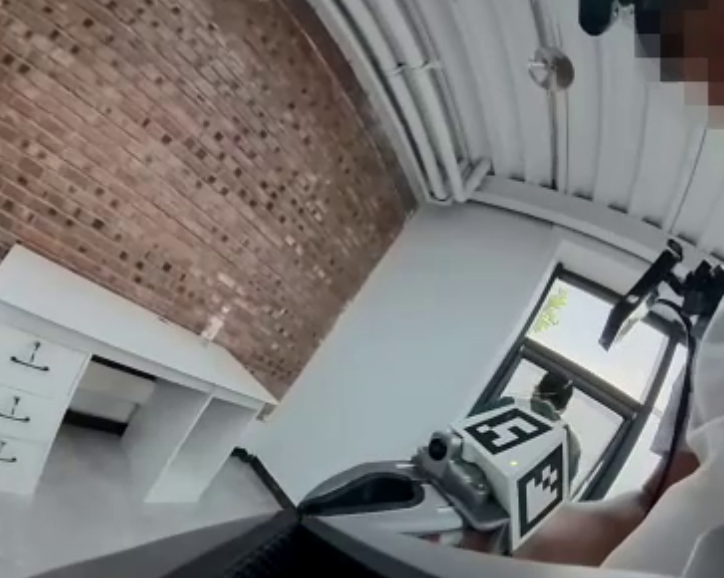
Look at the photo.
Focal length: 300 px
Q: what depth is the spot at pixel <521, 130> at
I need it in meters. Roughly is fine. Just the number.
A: 1.9
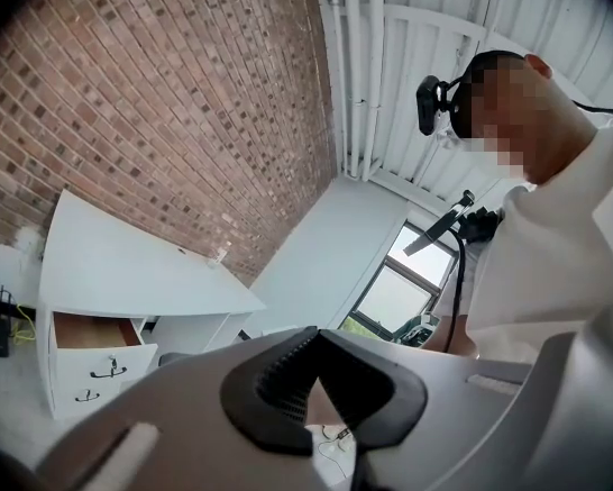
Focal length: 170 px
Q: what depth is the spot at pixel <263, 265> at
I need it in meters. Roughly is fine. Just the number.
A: 2.1
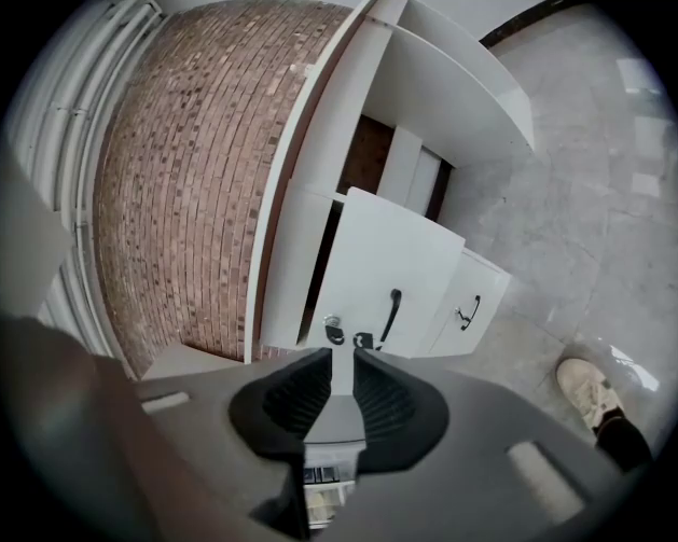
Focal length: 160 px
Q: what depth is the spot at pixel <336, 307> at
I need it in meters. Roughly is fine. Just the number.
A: 0.2
